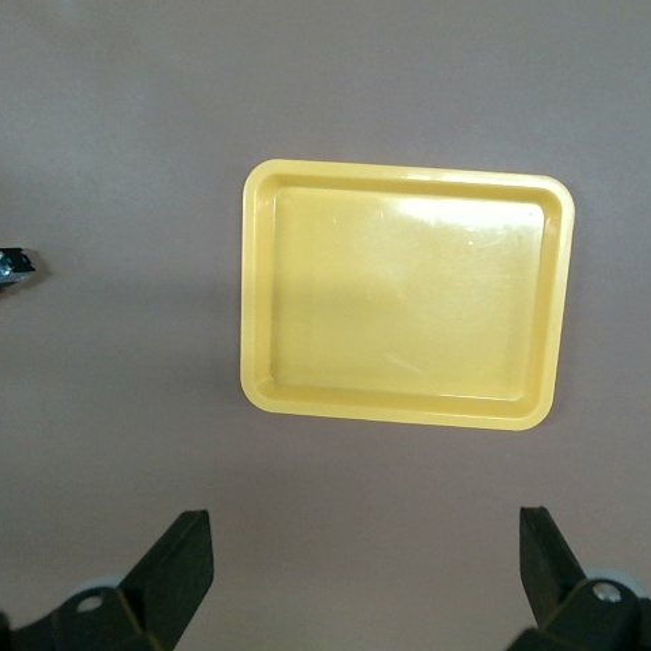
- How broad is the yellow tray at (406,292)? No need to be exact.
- 0.33 meters
